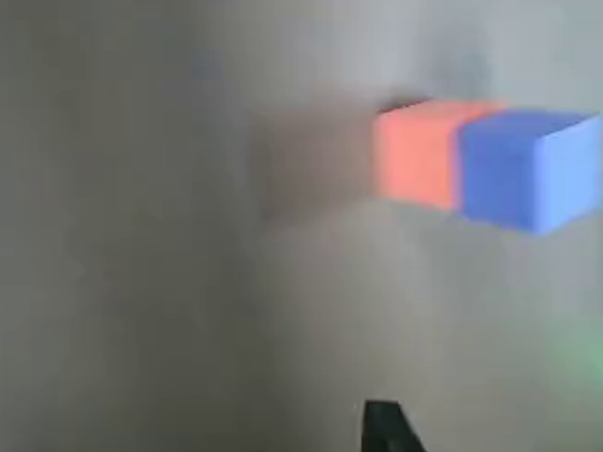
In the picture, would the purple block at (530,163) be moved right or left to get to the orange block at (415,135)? Left.
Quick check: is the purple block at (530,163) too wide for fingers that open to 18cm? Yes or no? No.
